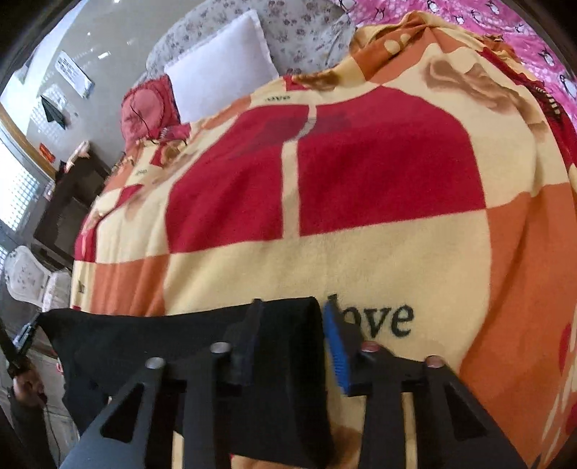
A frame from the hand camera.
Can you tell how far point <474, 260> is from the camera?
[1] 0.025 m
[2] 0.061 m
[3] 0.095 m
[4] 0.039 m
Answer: [3] 0.095 m
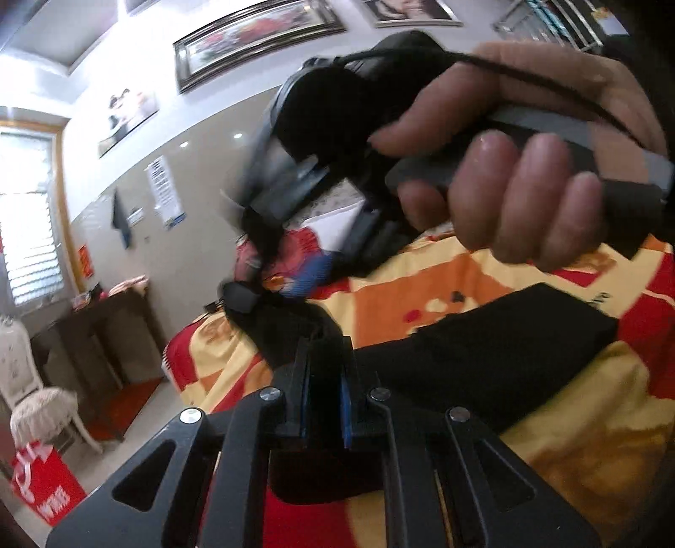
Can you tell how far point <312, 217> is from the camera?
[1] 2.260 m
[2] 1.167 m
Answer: [2] 1.167 m
